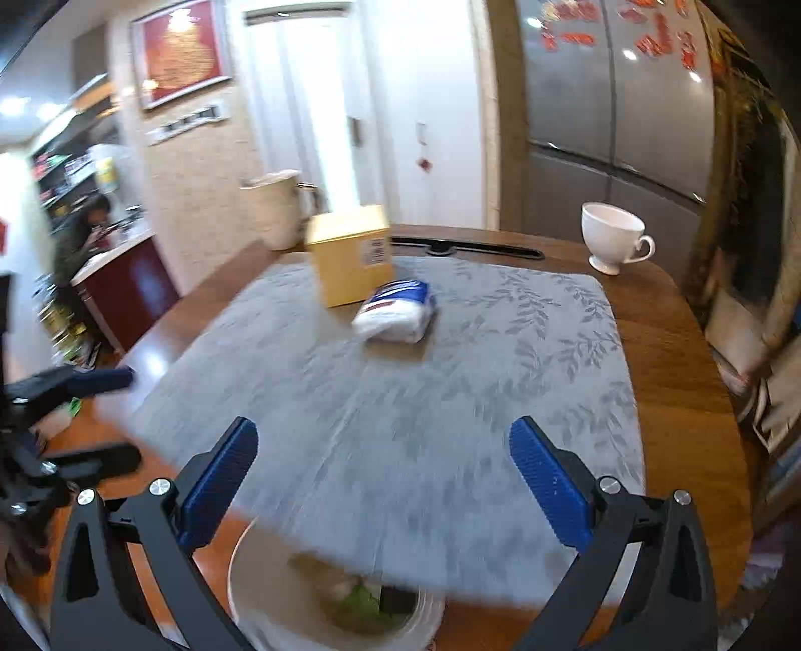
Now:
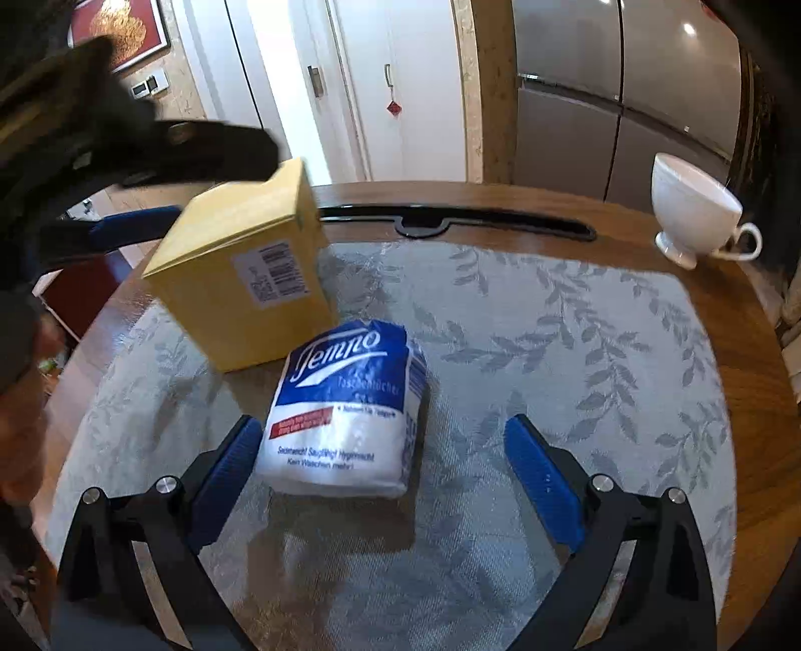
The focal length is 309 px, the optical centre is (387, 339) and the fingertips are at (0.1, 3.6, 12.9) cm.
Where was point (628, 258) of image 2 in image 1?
[562, 268]
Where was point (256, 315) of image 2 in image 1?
[359, 271]
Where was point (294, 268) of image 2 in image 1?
[383, 251]
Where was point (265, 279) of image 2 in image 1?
[369, 254]
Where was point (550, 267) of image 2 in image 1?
[508, 270]
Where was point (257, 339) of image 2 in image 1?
[355, 285]
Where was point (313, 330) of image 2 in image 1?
[383, 284]
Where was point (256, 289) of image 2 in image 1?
[363, 258]
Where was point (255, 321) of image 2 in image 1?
[358, 274]
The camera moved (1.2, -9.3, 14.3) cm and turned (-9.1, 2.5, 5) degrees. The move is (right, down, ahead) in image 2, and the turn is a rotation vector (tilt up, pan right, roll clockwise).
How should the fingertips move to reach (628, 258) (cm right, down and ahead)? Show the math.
In image 1: (562, 268)
Lens distortion: too large to triangulate
Estimated depth ~ 16.2 cm
Right of the camera ~ 16.9 cm
Down from the camera ~ -5.7 cm
From the fingertips = (right, down, depth) - fingertips = (16.9, -5.7, 16.2) - (0.1, 3.6, 12.9) = (16.8, -9.3, 3.3) cm
Between the fingers? no
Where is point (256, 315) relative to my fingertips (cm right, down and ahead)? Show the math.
In image 1: (359, 271)
Lens distortion: small
Without the rotation = (359, 271) rotated by (9.1, -2.5, -5) degrees = (335, 220)
Parallax in y = 220 - 315 = -95 px
Pixels from centre = 220 - 339 = -119 px
Depth = (focal length * move down - pixels from centre * move ahead) / parallax = (309 * (-9.3) - (-119) * 14.3) / (-95) = (-2873.7 - (-1701.7)) / (-95) = -1172 / (-95) = 12.3 cm
Right of the camera ~ -5.6 cm
Down from the camera ~ -1.0 cm
From the fingertips = (right, down, depth) - fingertips = (-5.6, -1.0, 12.3) - (0.1, 3.6, 12.9) = (-5.7, -4.6, -0.6) cm
Between the fingers? no
